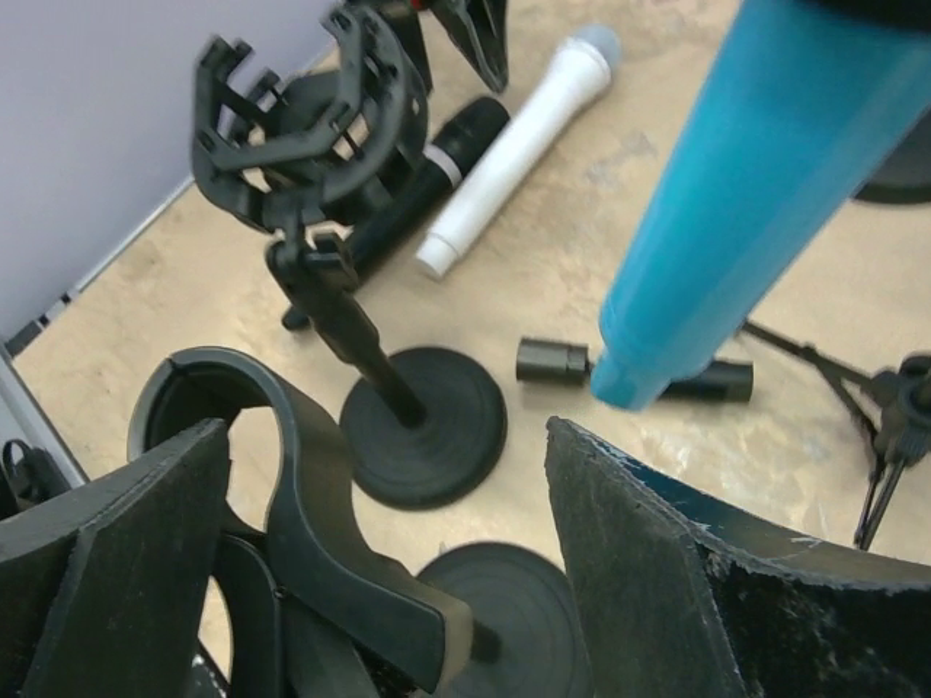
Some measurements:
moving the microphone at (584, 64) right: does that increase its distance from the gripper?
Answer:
yes
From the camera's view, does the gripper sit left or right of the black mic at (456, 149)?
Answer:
left
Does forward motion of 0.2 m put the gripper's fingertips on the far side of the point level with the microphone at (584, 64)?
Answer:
no
